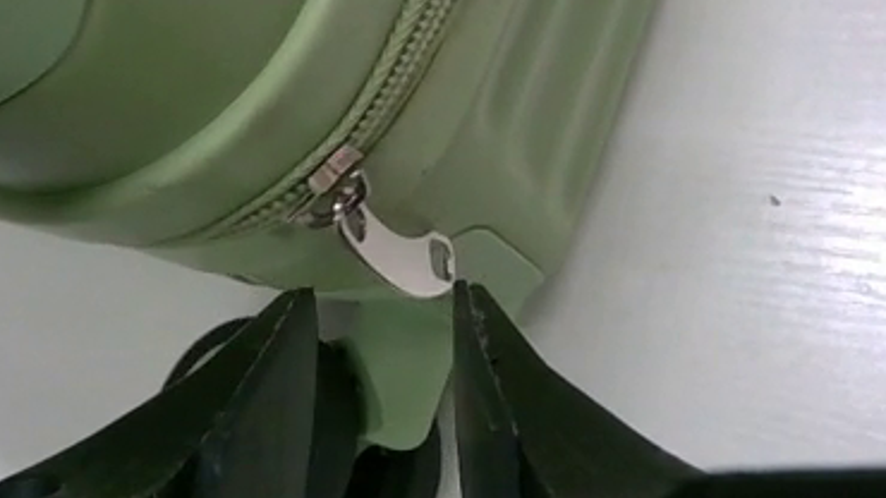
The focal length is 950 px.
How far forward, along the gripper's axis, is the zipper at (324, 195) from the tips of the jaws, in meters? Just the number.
0.010
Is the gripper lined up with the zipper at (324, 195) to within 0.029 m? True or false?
true
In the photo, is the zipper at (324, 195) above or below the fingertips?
above
